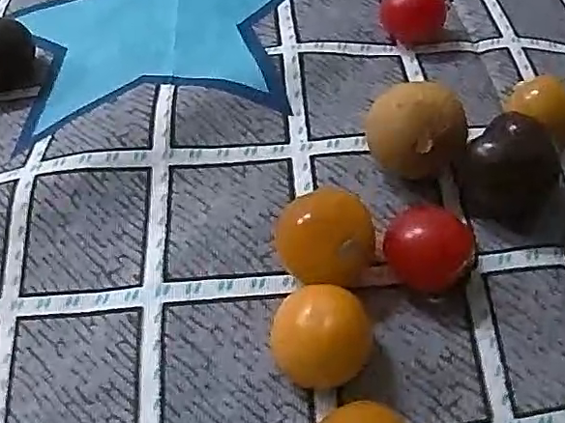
<question>Trimming the image from the bottom edge upward, which of the tan round fruit at (417, 124) or the small red round fruit at (428, 245) stays visible longer?</question>
<answer>the tan round fruit</answer>
<question>If pixel rows were numbered from the bottom of the photo upward, which of the small red round fruit at (428, 245) or the tan round fruit at (417, 124) would sit on a higher-numbered row?</question>
<answer>the tan round fruit</answer>
